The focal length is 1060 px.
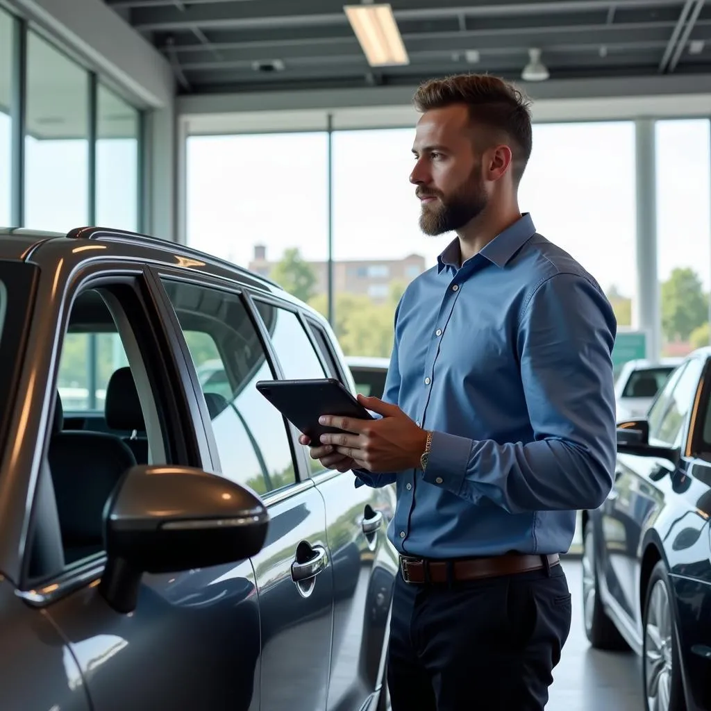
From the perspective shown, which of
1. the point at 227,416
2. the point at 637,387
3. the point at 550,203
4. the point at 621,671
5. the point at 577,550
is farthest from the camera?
the point at 550,203

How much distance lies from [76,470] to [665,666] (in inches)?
94.5

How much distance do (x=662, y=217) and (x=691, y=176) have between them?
57cm

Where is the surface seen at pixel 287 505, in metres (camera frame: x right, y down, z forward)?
(-0.14, 0.31, 2.22)

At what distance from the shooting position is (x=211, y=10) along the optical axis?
9.54 m

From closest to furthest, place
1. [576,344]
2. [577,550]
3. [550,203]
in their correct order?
[576,344], [577,550], [550,203]

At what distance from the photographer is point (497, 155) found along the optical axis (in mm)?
2061

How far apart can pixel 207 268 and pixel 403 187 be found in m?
9.41

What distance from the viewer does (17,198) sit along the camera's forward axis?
25.7 ft

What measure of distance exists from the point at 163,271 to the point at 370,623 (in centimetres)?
124

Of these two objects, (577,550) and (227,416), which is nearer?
(227,416)

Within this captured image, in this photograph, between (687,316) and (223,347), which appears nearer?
(223,347)

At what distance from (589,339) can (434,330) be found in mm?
359

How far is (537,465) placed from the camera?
1.77m

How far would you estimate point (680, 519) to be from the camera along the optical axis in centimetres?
336

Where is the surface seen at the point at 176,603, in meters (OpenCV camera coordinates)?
(-0.26, 0.36, 1.53)

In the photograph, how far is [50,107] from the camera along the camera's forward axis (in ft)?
28.1

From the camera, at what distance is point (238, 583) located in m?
1.76

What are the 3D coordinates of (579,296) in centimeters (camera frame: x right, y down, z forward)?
(39, -10, 185)

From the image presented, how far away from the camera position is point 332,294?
1159 cm

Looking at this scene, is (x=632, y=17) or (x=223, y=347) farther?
(x=632, y=17)

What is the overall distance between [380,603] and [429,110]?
1.41 m

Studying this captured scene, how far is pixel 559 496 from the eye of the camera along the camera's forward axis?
1.79 m
